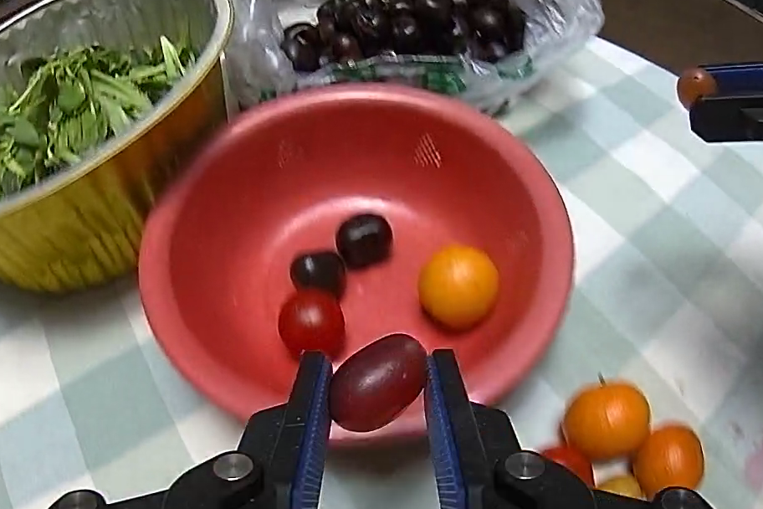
* **the orange fruit - width:** 3.9 centimetres
* **the dark red oval tomato depth:** 11.3 centimetres
* **closest between the red bowl and the orange fruit:** the orange fruit
* **est. distance the orange fruit near (x=458, y=286) to the dark red oval tomato near (x=378, y=383):** 12.4 centimetres
